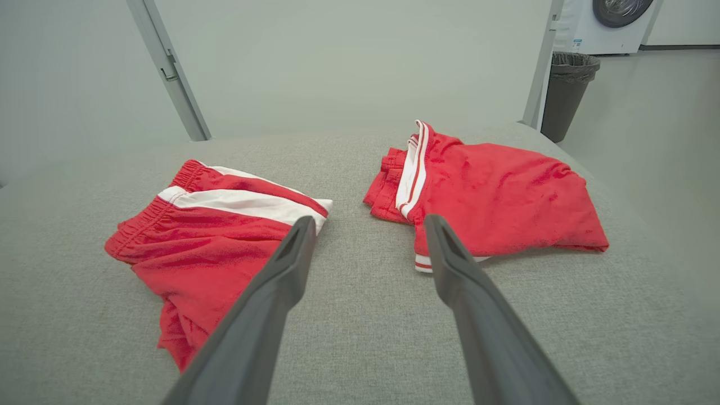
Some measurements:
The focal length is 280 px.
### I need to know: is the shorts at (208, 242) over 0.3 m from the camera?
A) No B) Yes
A

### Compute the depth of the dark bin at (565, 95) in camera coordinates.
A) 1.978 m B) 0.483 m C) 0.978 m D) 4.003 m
C

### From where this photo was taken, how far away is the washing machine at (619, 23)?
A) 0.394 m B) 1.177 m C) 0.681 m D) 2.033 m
D

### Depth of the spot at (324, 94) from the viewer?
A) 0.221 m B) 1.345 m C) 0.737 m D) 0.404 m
C

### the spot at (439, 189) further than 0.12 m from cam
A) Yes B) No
A

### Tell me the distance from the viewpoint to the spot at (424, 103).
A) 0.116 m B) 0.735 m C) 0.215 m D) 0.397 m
B

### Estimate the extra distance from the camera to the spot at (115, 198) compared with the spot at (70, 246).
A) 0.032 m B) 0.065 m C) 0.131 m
B

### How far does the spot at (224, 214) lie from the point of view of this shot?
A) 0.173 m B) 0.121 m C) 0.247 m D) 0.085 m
C

